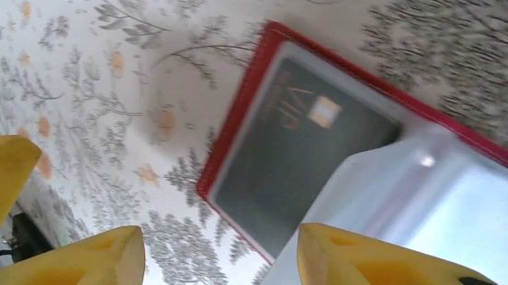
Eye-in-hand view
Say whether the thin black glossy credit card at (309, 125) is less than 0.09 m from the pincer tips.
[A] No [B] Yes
[B]
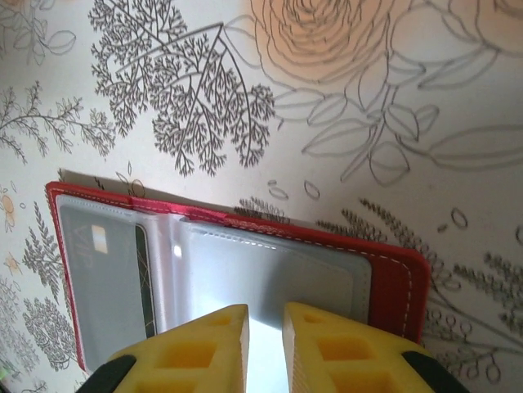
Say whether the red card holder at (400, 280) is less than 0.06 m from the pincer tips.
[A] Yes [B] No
[A]
